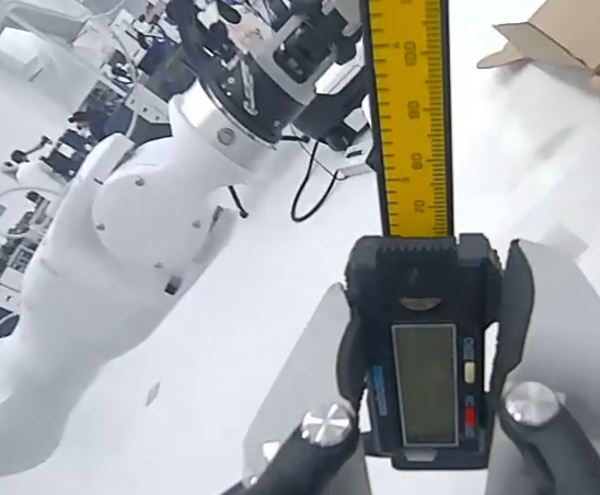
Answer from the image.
- 3D distance between the spot at (203, 349) and the spot at (417, 196): 3.00 m
- est. distance the digital caliper seen at (429, 389) to the spot at (111, 410): 3.99 m
- the digital caliper seen at (429, 389) camera depth: 0.12 m
- the spot at (107, 84) range from camera: 4.79 m
- sensor-to-spot at (225, 141) distance: 0.40 m
- depth reading for the spot at (203, 349): 3.00 m
